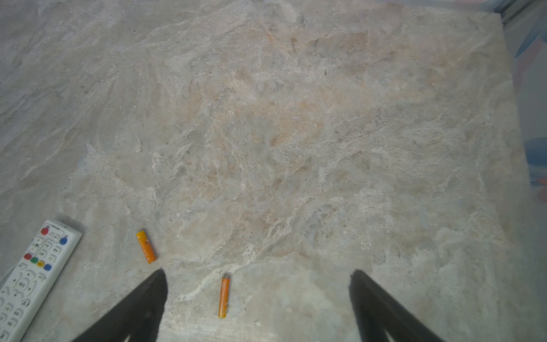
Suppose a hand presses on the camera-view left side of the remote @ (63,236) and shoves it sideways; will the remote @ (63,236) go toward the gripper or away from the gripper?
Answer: toward the gripper
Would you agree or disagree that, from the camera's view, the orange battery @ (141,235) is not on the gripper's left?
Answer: disagree
